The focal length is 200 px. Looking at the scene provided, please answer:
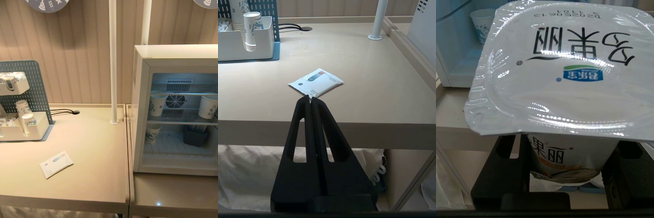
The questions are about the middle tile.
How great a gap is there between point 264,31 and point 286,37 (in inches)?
8.99

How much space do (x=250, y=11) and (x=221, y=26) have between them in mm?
119

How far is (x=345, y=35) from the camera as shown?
33.48 inches

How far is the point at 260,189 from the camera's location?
2.530 feet

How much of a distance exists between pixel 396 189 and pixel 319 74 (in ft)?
1.659

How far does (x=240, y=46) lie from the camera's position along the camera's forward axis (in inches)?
23.81

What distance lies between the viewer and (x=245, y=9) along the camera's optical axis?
0.598 meters

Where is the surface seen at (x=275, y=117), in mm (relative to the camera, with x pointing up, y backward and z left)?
(-19, -445, 119)

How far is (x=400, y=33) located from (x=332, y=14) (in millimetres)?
335

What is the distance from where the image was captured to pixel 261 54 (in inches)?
25.05

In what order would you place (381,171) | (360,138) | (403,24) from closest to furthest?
1. (360,138)
2. (381,171)
3. (403,24)

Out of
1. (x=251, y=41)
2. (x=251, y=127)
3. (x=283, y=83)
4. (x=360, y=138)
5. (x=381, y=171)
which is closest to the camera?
(x=251, y=127)

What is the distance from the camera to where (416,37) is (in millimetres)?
727

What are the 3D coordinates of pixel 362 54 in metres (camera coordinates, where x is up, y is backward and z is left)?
(0.186, -0.713, -0.117)

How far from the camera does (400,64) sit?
0.669m

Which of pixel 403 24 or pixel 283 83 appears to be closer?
pixel 283 83

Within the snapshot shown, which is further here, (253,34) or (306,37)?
(306,37)

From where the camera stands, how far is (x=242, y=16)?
607mm

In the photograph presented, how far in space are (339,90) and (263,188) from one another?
52.4 centimetres

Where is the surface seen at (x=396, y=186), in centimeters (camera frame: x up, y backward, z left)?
(-28.2, -76.7, -24.5)

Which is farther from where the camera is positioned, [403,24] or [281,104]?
[403,24]

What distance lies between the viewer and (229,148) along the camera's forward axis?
73.1 cm

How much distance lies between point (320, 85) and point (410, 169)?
1.299 ft
